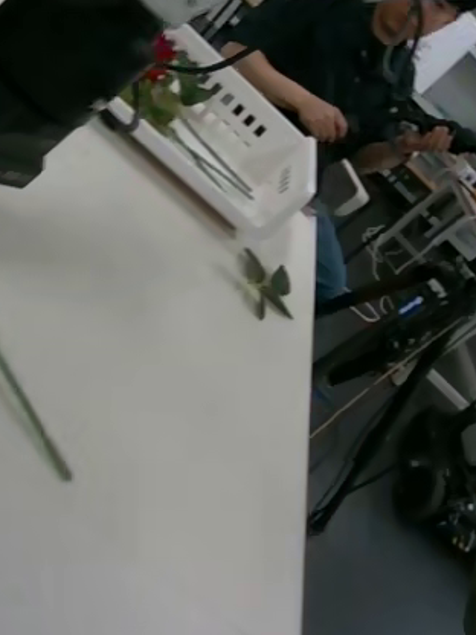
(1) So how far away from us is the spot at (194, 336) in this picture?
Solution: 0.607 m.
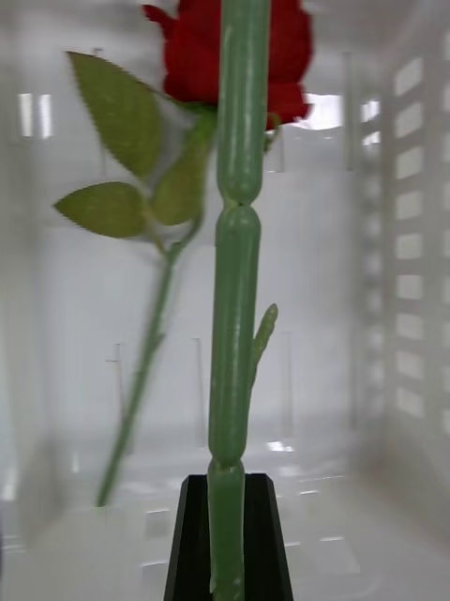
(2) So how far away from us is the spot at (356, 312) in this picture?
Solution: 0.246 m.
